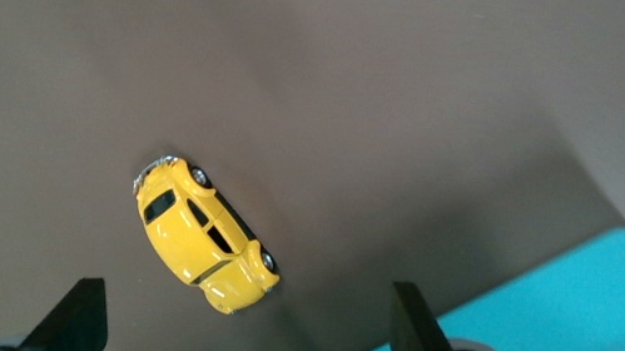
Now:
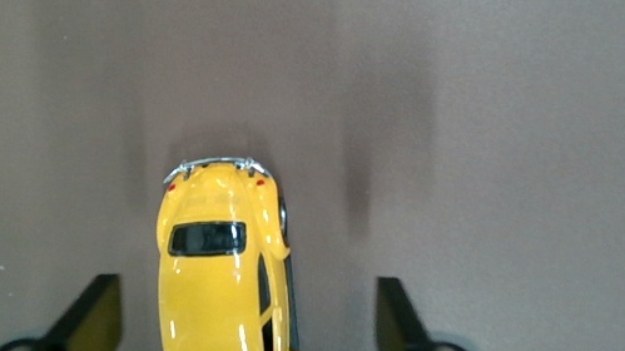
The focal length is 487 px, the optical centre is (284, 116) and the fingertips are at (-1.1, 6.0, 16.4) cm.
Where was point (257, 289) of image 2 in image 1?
[197, 220]
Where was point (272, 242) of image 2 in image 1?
[193, 194]
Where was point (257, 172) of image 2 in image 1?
[171, 161]
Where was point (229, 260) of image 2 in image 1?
[173, 209]
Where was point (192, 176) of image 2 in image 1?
[143, 182]
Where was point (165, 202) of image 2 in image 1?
[137, 202]
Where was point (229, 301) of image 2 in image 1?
[186, 233]
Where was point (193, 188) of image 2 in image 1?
[146, 187]
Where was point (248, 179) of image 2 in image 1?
[168, 167]
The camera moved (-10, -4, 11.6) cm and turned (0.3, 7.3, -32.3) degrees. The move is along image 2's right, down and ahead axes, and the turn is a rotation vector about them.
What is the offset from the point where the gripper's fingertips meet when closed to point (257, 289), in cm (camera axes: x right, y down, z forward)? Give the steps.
Match in image 1: (197, 220)
Lens distortion: small
With the camera's turn undone = (197, 220) rotated by (-0.3, -7.3, 32.3) degrees = (89, 144)
Shift in x = 89 − 257 = -168 px
Pixels from centre = 89 − 284 = -195 px
Depth = (focal length × move right − pixels from centre × move ahead) ÷ shift = (487 × (-10) − (-195) × 11.6) ÷ (-168) = (-4870 − (-2262)) ÷ (-168) = -2608 ÷ (-168) = 15.5 cm
Right of the camera = (x − centre x) × depth ÷ focal length = (257 − 284) × 15.5 ÷ 487 = -0.9 cm
Down from the camera = (y − centre y) × depth ÷ focal length = (289 − 116) × 15.5 ÷ 487 = 5.5 cm
Offset = (right, down, depth) − fingertips = (-0.9, 5.5, 15.5) − (-1.1, 6.0, 16.4) = (0.2, -0.5, -0.9) cm
Between the fingers? yes
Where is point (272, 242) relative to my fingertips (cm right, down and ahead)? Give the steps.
Match in image 1: (193, 194)
Lens distortion: small
With the camera's turn undone = (193, 194) rotated by (-0.3, -7.3, 32.3) degrees = (100, 119)
Shift in x = 100 − 272 = -172 px
Pixels from centre = 100 − 284 = -184 px
Depth = (focal length × move right − pixels from centre × move ahead) ÷ shift = (487 × (-10) − (-184) × 11.6) ÷ (-172) = (-4870 − (-2134.4)) ÷ (-172) = -2735.6 ÷ (-172) = 15.9 cm
Right of the camera = (x − centre x) × depth ÷ focal length = (272 − 284) × 15.9 ÷ 487 = -0.4 cm
Down from the camera = (y − centre y) × depth ÷ focal length = (242 − 116) × 15.9 ÷ 487 = 4.1 cm
Offset = (right, down, depth) − fingertips = (-0.4, 4.1, 15.9) − (-1.1, 6.0, 16.4) = (0.7, -1.9, -0.5) cm
Between the fingers? no
